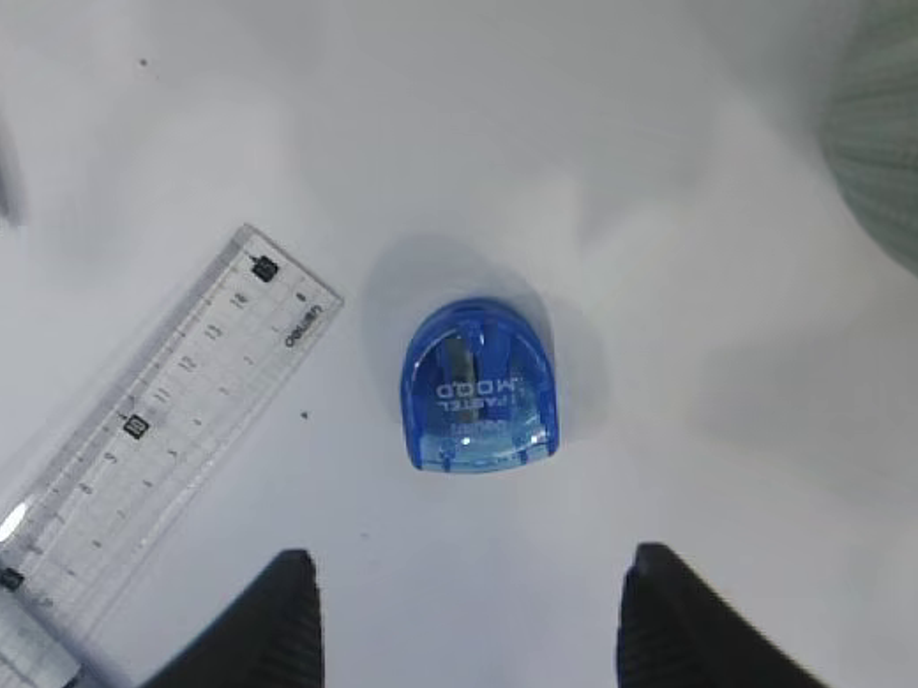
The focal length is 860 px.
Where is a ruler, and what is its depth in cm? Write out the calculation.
Location: (71, 547)
Edge pixels: (45, 466), (148, 546)
Size in the image = √((148 − 45)² + (546 − 466)²) = 130 px
Physical size ≈ 3.2 cm
Depth = focal length × physical size ÷ size in the image = 860 × 3.2 ÷ 130 = 21.2 cm
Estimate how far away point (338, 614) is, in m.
0.230
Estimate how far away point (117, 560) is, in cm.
22.5
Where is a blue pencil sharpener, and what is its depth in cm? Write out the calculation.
Location: (479, 383)
Edge pixels: (402, 394), (553, 377)
Size in the image = √((553 − 402)² + (394 − 377)²) = 152 px
Physical size ≈ 3.5 cm
Depth = focal length × physical size ÷ size in the image = 860 × 3.5 ÷ 152 = 19.8 cm
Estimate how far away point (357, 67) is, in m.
0.196
